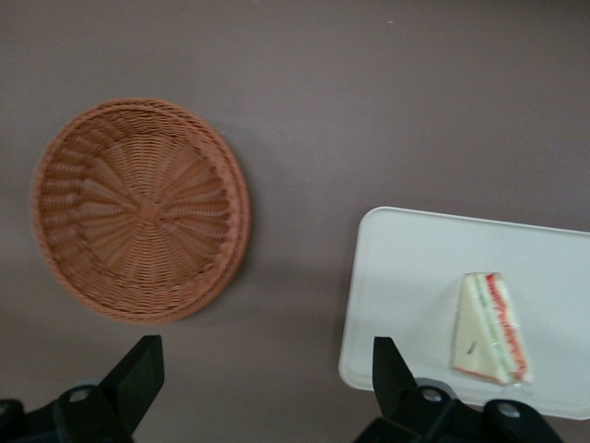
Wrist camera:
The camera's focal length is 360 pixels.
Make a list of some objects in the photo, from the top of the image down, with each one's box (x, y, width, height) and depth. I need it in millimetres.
1. brown wicker basket: [32, 99, 218, 224]; 502 mm
2. white plastic tray: [339, 208, 251, 211]; 503 mm

